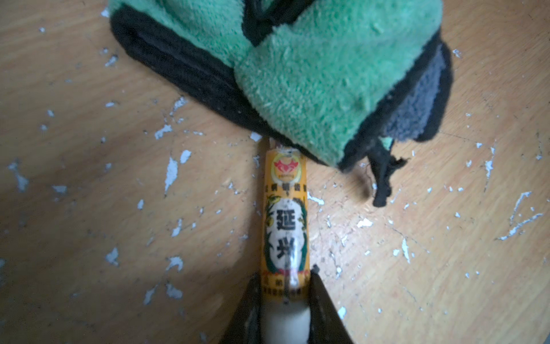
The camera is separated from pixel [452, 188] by 13.7 centimeters.
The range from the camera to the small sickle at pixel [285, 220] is 8.2 centimeters.
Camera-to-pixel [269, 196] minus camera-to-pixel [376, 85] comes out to 2.7 centimeters.
